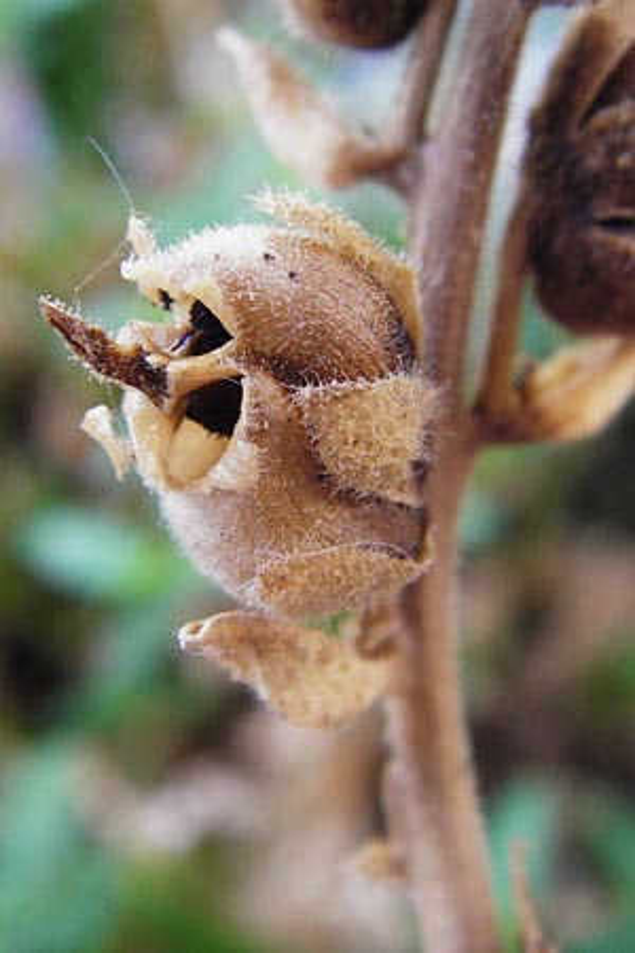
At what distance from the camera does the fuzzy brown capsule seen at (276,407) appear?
0.049 m
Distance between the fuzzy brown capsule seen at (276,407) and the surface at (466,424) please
0.012 m
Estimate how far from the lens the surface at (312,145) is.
0.062 m
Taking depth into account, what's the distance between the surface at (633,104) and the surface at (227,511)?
0.018 m
